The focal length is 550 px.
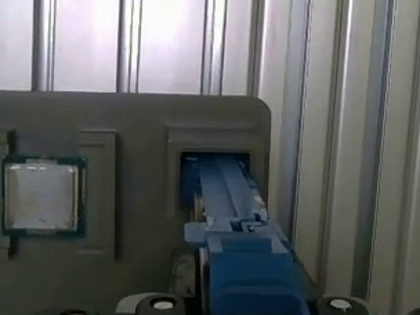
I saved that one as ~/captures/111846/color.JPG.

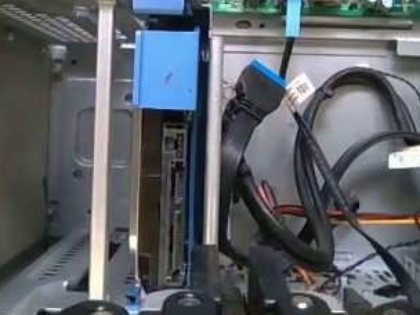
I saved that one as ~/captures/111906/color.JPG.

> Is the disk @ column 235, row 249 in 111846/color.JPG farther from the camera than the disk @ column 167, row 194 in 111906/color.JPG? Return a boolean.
False
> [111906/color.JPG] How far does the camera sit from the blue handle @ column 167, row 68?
18.5 centimetres
